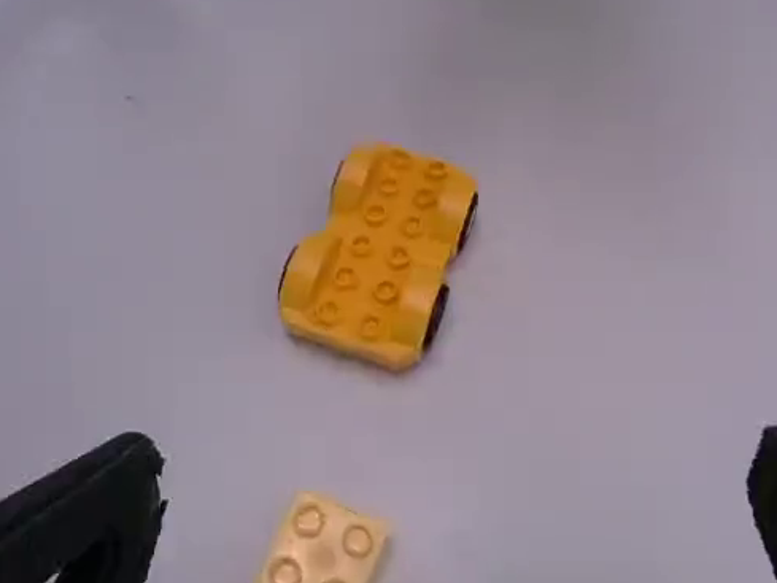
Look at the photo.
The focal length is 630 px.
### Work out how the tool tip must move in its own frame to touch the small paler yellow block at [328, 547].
Left by 4.0cm, then down by 9.5cm, then forward by 5.9cm

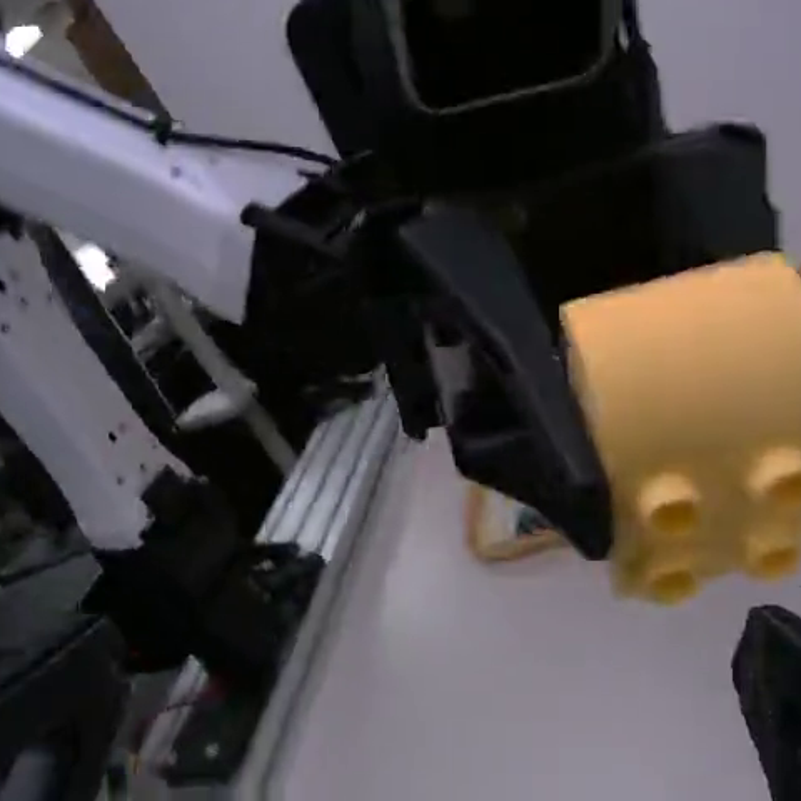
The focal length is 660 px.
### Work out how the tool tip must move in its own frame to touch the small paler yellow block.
Right by 3.6cm, then up by 3.7cm, then forward by 0.9cm

